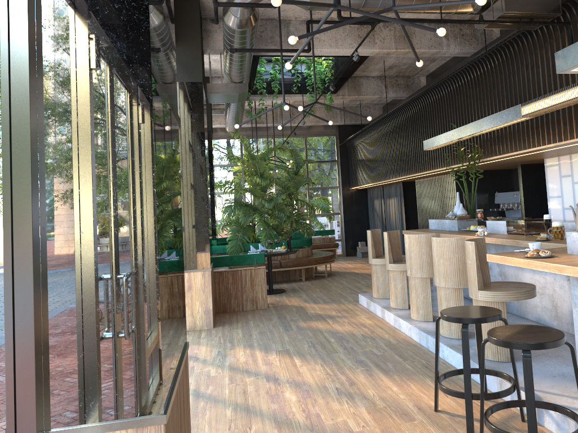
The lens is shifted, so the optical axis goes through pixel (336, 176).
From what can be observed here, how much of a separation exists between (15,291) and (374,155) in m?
11.4

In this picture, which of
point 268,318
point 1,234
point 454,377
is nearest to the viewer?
point 1,234

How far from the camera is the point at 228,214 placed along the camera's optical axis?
10.6 meters

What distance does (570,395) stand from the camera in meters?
3.28

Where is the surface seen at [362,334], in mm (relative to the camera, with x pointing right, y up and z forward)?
(293, -1818, 5755)

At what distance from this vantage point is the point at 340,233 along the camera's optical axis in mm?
15391

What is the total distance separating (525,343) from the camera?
262cm

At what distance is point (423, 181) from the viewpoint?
10984 mm

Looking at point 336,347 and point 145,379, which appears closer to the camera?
point 145,379

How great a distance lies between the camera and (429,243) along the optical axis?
5571 mm

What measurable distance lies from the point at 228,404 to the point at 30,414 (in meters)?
2.49

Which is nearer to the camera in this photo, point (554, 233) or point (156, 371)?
point (156, 371)

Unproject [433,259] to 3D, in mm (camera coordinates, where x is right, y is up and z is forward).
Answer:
(973, -828, 5020)

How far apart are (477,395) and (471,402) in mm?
56

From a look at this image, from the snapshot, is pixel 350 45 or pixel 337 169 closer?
pixel 350 45

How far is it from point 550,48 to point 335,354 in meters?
4.17

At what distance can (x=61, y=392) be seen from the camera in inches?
66.5

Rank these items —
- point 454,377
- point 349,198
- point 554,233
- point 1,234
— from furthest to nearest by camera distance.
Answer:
point 349,198 → point 554,233 → point 454,377 → point 1,234

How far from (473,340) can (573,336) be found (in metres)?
0.92

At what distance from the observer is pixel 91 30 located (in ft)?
5.89

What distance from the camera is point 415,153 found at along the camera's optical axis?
1005cm

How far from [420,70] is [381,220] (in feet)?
14.7

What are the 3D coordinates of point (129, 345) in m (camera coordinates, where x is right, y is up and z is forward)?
(-0.72, -0.59, 1.75)
